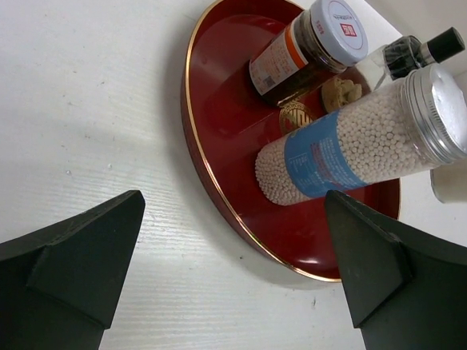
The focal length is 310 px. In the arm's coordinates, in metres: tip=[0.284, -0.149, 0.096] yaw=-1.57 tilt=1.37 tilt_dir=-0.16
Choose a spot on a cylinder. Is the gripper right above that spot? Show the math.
Cylinder: at (353, 150)
Where the gripper would land: (158, 228)
Gap right in the picture ≈ 0.079 m
Gap up in the picture ≈ 0.041 m
Picture right, in the arm's axes = (cos(yaw), sin(yaw)) = (cos(-1.57), sin(-1.57)) = (0.001, -1.000)
Picture up, in the arm's axes = (-sin(yaw), cos(yaw)) = (1.000, 0.001)
Move = gap right · picture right + gap up · picture up = 0.079 · (0.001, -1.000) + 0.041 · (1.000, 0.001) = (0.041, -0.079) m
Target = tip + move = (0.284, -0.149) + (0.041, -0.079) = (0.325, -0.228) m
Distance to move = √(0.041² + (-0.079)²) = 0.089 m
Lined up (within 0.02 m)? 0.089 ≥ 0.02, so no
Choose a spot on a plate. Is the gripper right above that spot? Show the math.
Plate: at (225, 86)
Where the gripper would land: (158, 228)
Gap right in the picture ≈ 0.045 m
Gap up in the picture ≈ 0.133 m
Picture right, in the arm's axes = (cos(yaw), sin(yaw)) = (cos(-1.57), sin(-1.57)) = (0.001, -1.000)
Picture up, in the arm's axes = (-sin(yaw), cos(yaw)) = (1.000, 0.001)
Move = gap right · picture right + gap up · picture up = 0.045 · (0.001, -1.000) + 0.133 · (1.000, 0.001) = (0.133, -0.045) m
Target = tip + move = (0.284, -0.149) + (0.133, -0.045) = (0.417, -0.194) m
Distance to move = √(0.133² + (-0.045)²) = 0.140 m
Lined up (within 0.02 m)? 0.140 ≥ 0.02, so no
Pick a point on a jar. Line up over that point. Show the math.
Jar: at (309, 46)
Where the gripper would land: (158, 228)
Gap right in the picture ≈ 0.072 m
Gap up in the picture ≈ 0.138 m
Picture right, in the arm's axes = (cos(yaw), sin(yaw)) = (cos(-1.57), sin(-1.57)) = (0.001, -1.000)
Picture up, in the arm's axes = (-sin(yaw), cos(yaw)) = (1.000, 0.001)
Move = gap right · picture right + gap up · picture up = 0.072 · (0.001, -1.000) + 0.138 · (1.000, 0.001) = (0.138, -0.072) m
Target = tip + move = (0.284, -0.149) + (0.138, -0.072) = (0.422, -0.221) m
Distance to move = √(0.138² + (-0.072)²) = 0.156 m
Lined up to begin with (within 0.02 m)? 0.156 ≥ 0.02, so no
